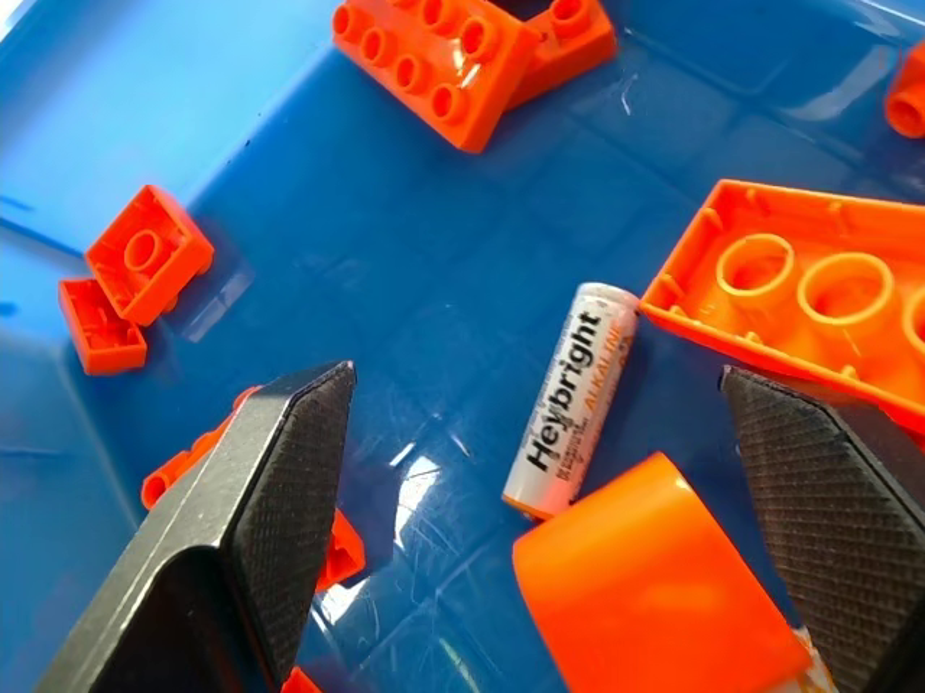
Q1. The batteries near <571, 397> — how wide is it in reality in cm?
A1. About 1.4 cm across.

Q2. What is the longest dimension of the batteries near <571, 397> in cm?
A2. Roughly 5.2 cm.

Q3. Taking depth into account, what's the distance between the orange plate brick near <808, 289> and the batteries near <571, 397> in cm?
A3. Somewhere around 4.9 cm.

